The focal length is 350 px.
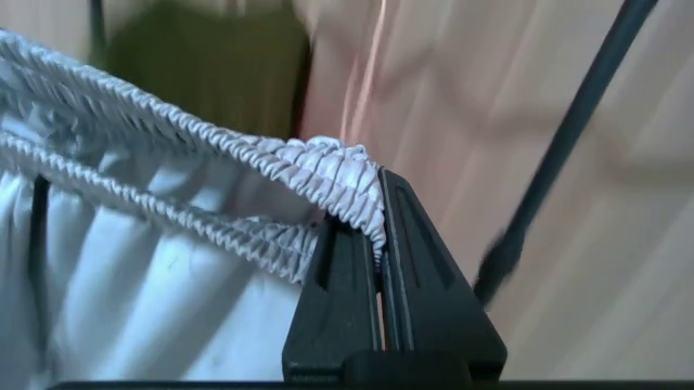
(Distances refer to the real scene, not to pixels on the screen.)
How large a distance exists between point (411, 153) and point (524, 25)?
0.801 feet

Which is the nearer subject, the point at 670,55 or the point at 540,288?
the point at 670,55

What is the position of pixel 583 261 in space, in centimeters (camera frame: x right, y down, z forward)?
(40.7, 11.2, 59.3)

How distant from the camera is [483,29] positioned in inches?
19.62

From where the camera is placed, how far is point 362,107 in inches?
23.31

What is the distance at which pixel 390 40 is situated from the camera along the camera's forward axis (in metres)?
0.535

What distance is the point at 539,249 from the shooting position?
599mm

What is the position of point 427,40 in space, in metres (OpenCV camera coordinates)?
(0.125, -0.235, 0.527)

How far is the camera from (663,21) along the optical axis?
42.8 cm

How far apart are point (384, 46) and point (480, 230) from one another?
0.350 meters

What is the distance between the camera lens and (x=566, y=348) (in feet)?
2.224

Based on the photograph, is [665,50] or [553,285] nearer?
[665,50]

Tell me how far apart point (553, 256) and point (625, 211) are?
4.96 inches

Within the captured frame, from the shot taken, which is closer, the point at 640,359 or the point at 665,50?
the point at 665,50

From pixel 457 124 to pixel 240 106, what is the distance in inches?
15.20

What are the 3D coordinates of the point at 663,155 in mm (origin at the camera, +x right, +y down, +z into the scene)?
(457, -59, 499)

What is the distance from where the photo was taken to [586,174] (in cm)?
53.0

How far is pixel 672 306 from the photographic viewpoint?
589 mm

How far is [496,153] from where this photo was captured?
556 mm

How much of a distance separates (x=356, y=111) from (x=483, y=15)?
233 millimetres

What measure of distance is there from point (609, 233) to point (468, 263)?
22.8cm
